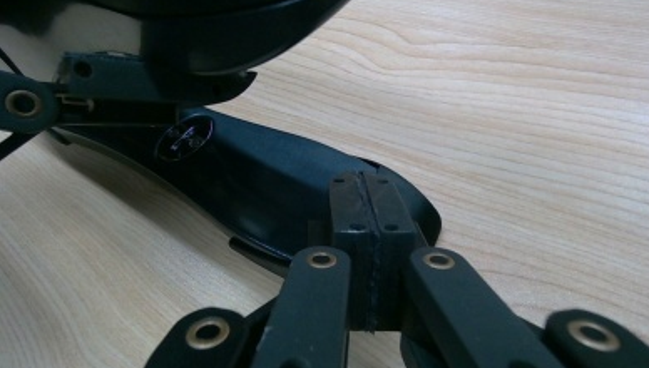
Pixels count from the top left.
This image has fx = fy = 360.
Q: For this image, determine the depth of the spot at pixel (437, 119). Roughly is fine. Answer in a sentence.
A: In this image, the depth of the spot at pixel (437, 119) is roughly 16 centimetres.
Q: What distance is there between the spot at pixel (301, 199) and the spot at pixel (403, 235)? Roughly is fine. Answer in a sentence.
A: The segment joining the spot at pixel (301, 199) and the spot at pixel (403, 235) has a length of 6 centimetres.
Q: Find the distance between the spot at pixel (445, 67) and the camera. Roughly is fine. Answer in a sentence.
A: Looking through the camera, the spot at pixel (445, 67) is about 18 centimetres away.
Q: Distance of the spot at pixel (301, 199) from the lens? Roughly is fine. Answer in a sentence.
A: Seen from the camera, the spot at pixel (301, 199) lies at a depth of 12 centimetres.
